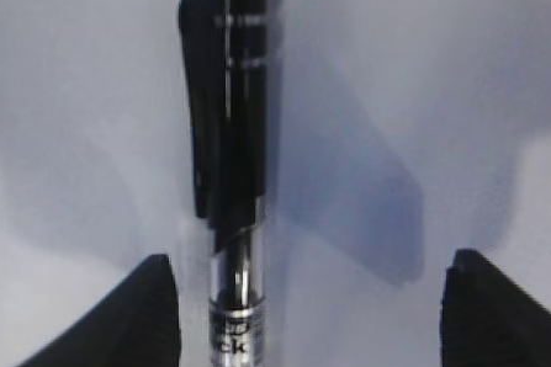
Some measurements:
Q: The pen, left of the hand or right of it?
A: left
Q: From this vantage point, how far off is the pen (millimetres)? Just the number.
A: 116
